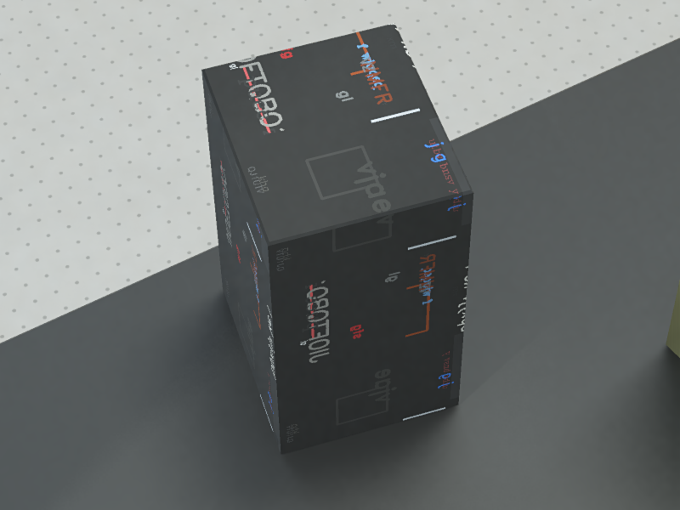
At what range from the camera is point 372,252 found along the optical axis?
2.051 feet

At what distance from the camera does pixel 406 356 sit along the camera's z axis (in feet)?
2.23

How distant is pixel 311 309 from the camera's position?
639mm

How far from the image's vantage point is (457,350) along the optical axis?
686mm

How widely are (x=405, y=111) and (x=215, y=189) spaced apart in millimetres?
89

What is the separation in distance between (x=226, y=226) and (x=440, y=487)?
0.12 metres

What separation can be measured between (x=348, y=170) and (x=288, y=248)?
0.03 meters

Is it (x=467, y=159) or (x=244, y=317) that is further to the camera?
(x=467, y=159)

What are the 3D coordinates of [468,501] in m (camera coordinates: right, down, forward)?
(0.045, 0.086, 0.692)

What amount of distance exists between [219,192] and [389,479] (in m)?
0.12

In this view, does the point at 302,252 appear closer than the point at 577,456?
Yes

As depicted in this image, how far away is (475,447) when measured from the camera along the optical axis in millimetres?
705

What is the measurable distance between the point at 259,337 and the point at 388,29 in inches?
4.48

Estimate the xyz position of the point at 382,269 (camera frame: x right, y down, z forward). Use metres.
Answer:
(0.013, 0.004, 0.634)

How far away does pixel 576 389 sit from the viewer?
71.9 cm

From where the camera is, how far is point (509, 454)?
703 millimetres

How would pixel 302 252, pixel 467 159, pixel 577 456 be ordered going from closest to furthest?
pixel 302 252 → pixel 577 456 → pixel 467 159

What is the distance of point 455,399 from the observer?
0.71m

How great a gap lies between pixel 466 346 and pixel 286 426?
82 millimetres

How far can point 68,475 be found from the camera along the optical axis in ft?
2.30

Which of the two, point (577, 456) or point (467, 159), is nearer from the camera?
point (577, 456)

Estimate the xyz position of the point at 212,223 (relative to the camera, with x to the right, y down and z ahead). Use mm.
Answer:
(-125, -30, 1929)

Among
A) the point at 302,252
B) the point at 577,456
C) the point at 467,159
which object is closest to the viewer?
the point at 302,252
